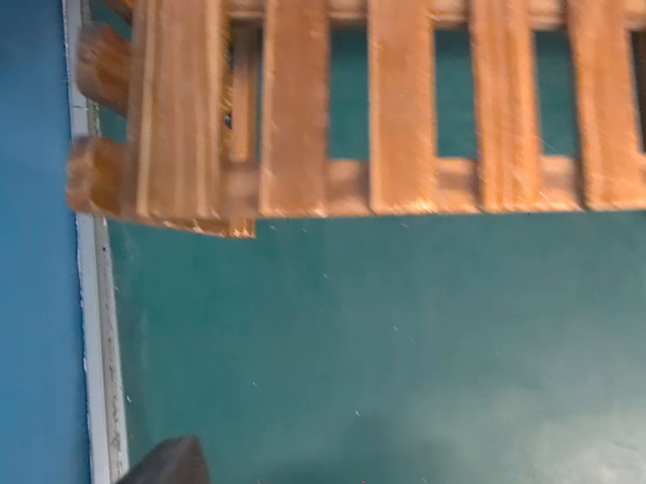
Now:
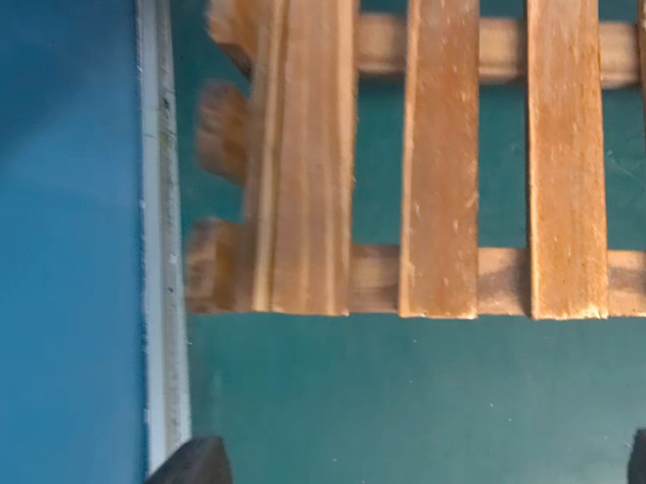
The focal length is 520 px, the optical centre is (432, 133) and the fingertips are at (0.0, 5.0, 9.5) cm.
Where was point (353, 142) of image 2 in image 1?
[220, 75]
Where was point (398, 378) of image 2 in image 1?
[308, 309]
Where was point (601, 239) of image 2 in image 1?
[430, 147]
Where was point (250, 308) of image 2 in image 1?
[134, 213]
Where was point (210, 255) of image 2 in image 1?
[88, 162]
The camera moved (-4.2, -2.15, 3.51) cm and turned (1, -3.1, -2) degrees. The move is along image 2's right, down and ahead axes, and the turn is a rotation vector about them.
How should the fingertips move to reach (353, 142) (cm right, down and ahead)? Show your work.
In image 1: (220, 75)
Lens distortion: small
Corrected for the turn = (220, 75) rotated by (-1, 3.1, 2) degrees = (254, 79)
Shift in x = 254 - 353 = -99 px
Pixels from centre = 254 - 432 = -178 px
Depth = (focal length · move right - pixels from centre · move ahead) / shift = (520 · (-4.2) - (-178) · 3.51) / (-99) = (-2184 - (-624.78)) / (-99) = -1559.22 / (-99) = 15.7 cm
Right of the camera = (x - centre x) · depth / focal length = (353 - 432) · 15.7 / 520 = -2.4 cm
Down from the camera = (y - centre y) · depth / focal length = (142 - 133) · 15.7 / 520 = 0.3 cm
Offset = (right, down, depth) - fingertips = (-2.4, 0.3, 15.7) - (0.0, 5.0, 9.5) = (-2.4, -4.7, 6.2) cm
Between the fingers? no
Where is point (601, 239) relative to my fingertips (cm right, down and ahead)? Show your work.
In image 1: (430, 147)
Lens distortion: small
Corrected for the turn = (430, 147) rotated by (-1, 3.1, 2) degrees = (458, 157)
Shift in x = 458 - 601 = -143 px
Pixels from centre = 458 - 432 = 26 px
Depth = (focal length · move right - pixels from centre · move ahead) / shift = (520 · (-4.2) - 26 · 3.51) / (-143) = (-2184 - 91.26) / (-143) = -2275.26 / (-143) = 15.9 cm
Right of the camera ≈ 5.2 cm
Down from the camera ≈ 3.0 cm
Offset = (right, down, depth) - fingertips = (5.2, 3.0, 15.9) - (0.0, 5.0, 9.5) = (5.2, -2.0, 6.4) cm
Between the fingers? no
